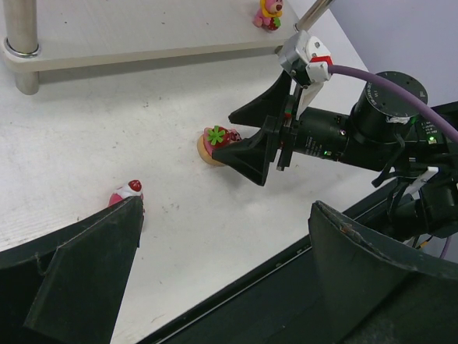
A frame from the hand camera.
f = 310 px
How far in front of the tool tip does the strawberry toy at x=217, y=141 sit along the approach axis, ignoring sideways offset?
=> 20 cm
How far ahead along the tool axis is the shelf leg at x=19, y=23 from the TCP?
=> 19 cm
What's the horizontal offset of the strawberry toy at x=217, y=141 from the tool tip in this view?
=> left by 2 cm
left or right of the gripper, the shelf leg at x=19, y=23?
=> left
